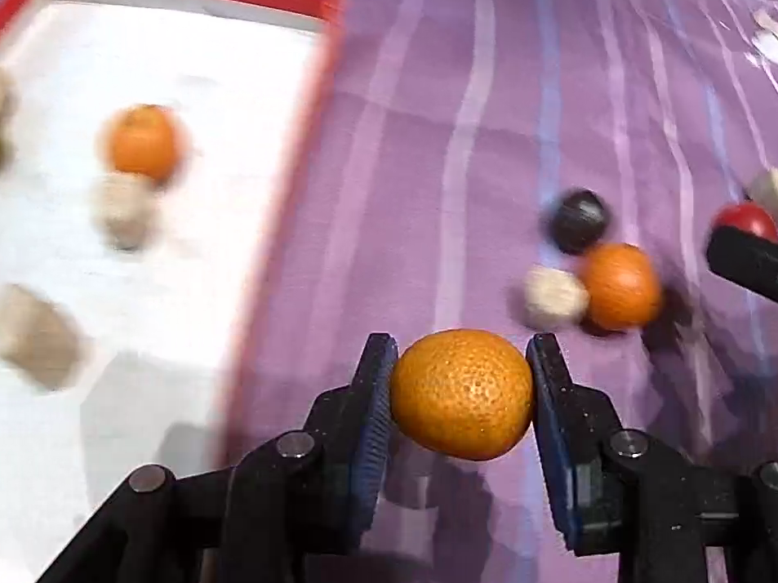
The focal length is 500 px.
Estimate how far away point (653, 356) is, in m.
0.204
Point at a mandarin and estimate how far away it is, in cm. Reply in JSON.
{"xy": [463, 393], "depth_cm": 9.8}
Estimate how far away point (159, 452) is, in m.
0.134
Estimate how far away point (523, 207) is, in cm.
22.4
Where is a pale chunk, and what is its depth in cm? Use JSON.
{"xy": [553, 297], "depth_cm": 18.8}
